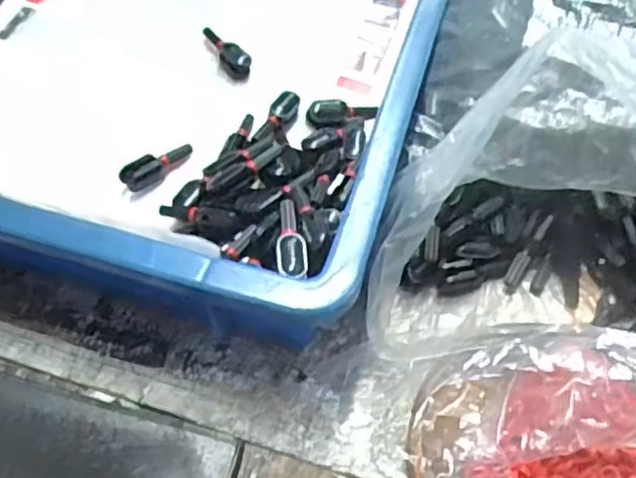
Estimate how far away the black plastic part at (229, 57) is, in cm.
40.7
